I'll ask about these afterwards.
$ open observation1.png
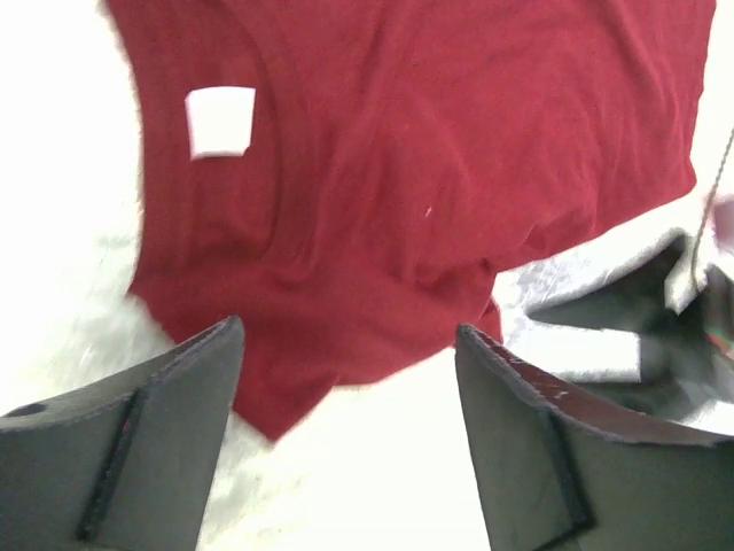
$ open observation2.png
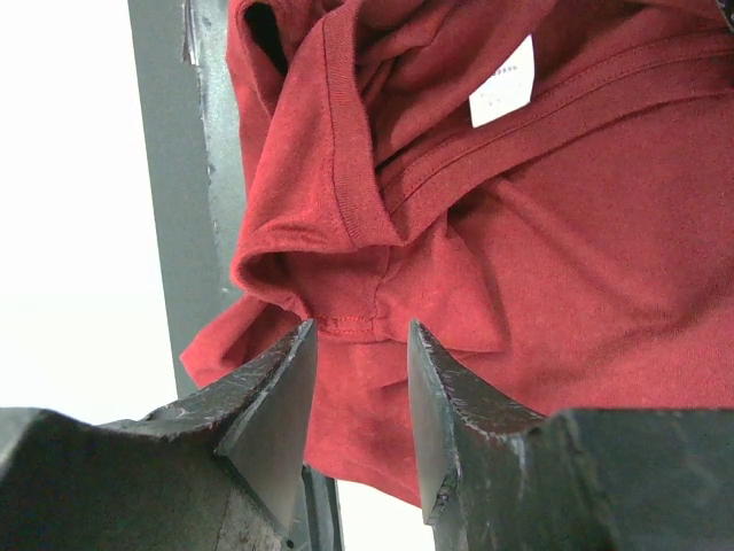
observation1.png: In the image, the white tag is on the left.
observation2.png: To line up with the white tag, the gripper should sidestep right.
